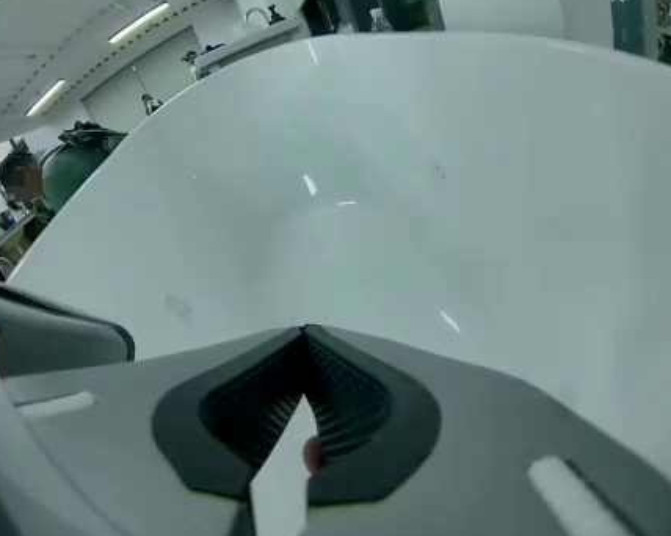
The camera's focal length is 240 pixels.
depth order the spot at pixel (276, 2) vs the spot at pixel (485, 118) - farther	the spot at pixel (276, 2)
the spot at pixel (278, 76) depth (from camera)	25 inches
farther of the spot at pixel (273, 268) and the spot at pixel (525, 123)	the spot at pixel (273, 268)
the spot at pixel (525, 123) / the spot at pixel (165, 135) distance	34 inches
more remote of the spot at pixel (165, 135) and the spot at pixel (250, 141)	the spot at pixel (250, 141)
